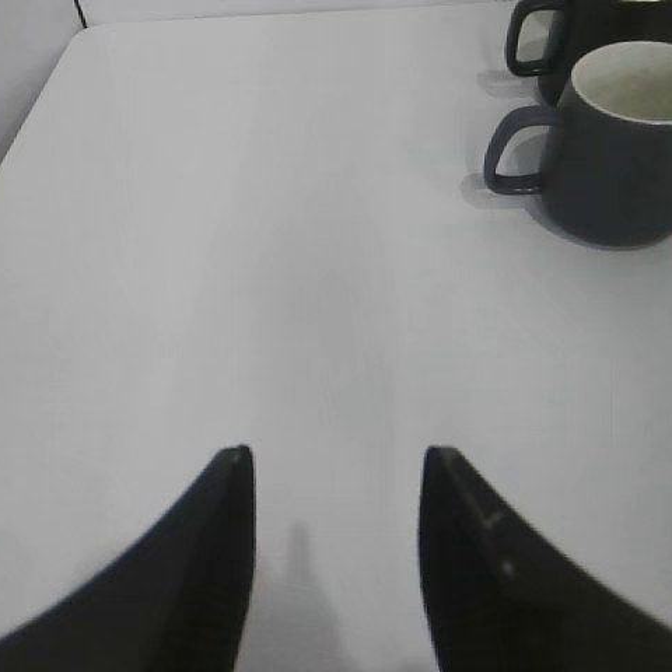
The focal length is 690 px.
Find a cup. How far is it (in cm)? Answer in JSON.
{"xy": [636, 122], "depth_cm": 33.6}
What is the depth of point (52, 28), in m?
0.582
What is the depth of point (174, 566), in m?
0.081
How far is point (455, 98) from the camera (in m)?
0.506
